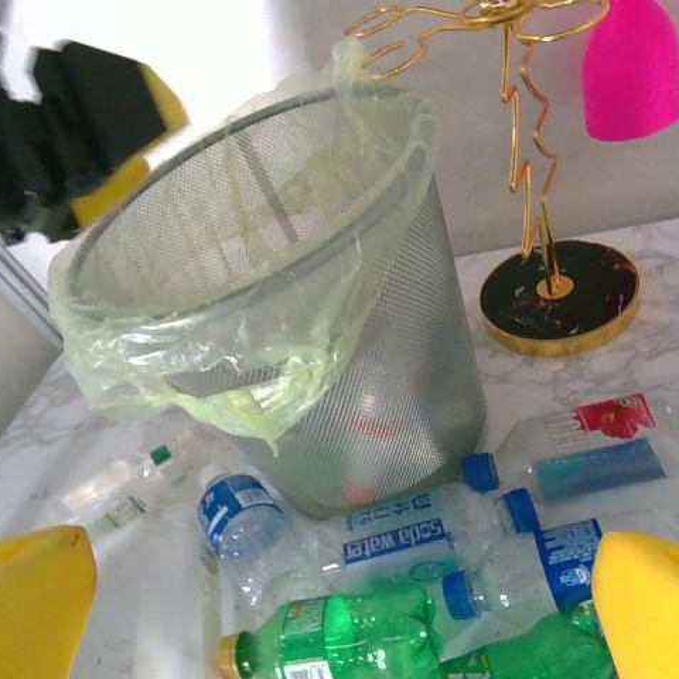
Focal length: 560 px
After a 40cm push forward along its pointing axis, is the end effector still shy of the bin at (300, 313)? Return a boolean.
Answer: false
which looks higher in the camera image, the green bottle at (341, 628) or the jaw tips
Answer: The jaw tips are higher in the camera image.
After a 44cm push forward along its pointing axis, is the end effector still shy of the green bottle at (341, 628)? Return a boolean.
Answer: false
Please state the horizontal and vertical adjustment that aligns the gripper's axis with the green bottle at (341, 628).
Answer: It's 0.2cm left and 25.2cm down in the gripper's frame.
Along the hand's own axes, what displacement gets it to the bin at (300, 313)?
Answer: The hand-frame displacement from the fingertips to the bin at (300, 313) is 2.2cm left, 2.9cm down and 18.6cm forward.
